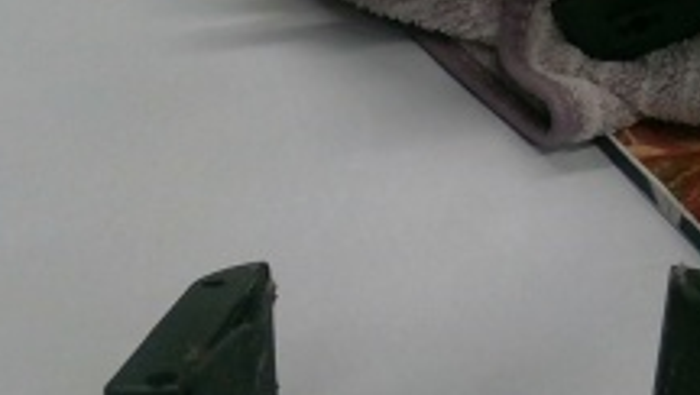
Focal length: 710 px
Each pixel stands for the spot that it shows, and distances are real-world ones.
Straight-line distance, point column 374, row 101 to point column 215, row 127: 0.048 m.
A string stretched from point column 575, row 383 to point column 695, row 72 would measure 0.099 m.
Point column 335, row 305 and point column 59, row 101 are 0.102 m apart.
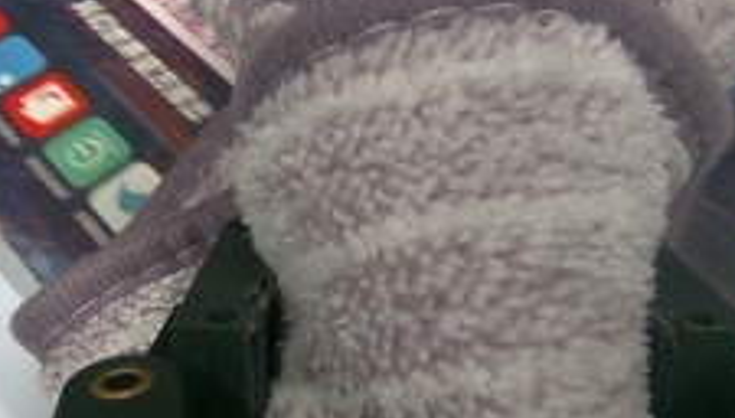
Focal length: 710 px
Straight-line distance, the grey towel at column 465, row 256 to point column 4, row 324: 0.092 m.
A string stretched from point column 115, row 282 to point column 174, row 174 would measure 0.022 m.
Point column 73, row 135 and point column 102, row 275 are 0.053 m apart.
